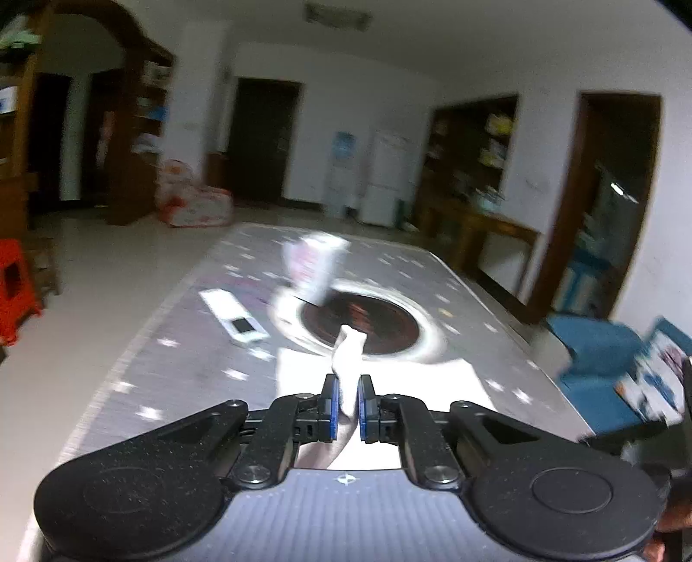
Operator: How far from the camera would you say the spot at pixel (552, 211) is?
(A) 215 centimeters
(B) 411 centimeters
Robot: A
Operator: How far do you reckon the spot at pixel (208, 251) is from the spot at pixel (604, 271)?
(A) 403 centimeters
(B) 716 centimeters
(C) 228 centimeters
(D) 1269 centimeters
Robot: A
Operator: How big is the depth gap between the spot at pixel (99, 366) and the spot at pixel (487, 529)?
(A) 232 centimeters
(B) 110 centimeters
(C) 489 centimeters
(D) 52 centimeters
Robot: B
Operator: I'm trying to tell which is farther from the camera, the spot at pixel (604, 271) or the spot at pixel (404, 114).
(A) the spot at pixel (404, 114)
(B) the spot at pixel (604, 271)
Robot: A
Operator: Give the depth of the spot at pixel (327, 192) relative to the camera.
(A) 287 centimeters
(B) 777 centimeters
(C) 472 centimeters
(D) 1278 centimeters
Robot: C
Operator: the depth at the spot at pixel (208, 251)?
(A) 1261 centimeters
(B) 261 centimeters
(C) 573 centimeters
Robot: B
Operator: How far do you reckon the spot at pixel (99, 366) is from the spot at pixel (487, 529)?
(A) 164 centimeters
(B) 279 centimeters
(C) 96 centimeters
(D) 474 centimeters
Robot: A
